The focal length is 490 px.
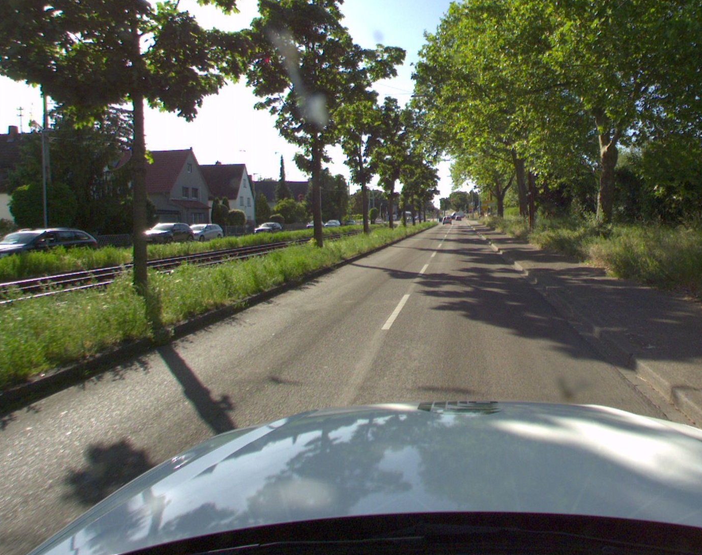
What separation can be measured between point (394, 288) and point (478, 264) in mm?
4856

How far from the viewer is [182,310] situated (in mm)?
7965

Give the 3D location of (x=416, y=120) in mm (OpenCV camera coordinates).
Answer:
(4508, -10472, 32152)

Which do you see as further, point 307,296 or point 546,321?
point 307,296

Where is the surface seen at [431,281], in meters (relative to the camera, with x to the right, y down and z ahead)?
(1.90, 0.10, 11.21)

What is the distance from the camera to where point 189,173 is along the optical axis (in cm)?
5933

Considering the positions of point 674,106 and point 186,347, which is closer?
point 186,347

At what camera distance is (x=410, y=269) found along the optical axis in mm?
14292

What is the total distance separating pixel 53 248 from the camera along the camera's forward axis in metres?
19.1

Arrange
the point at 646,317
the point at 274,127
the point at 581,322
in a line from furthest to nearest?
the point at 274,127 > the point at 581,322 > the point at 646,317

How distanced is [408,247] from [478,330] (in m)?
17.2

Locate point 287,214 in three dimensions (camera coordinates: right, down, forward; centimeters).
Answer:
(-949, -1025, 8276)

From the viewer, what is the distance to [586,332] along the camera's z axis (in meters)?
6.02

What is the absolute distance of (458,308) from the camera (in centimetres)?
787

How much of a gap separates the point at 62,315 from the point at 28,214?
1182 inches

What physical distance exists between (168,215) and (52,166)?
17455 millimetres

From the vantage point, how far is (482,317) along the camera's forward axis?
23.5 feet

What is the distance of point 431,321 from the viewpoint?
710cm

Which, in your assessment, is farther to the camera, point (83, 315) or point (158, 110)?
point (158, 110)

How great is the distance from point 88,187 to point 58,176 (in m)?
1.93

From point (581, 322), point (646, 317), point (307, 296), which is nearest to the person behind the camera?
point (646, 317)

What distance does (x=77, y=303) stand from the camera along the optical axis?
7.54m

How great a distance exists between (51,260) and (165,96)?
13.2m
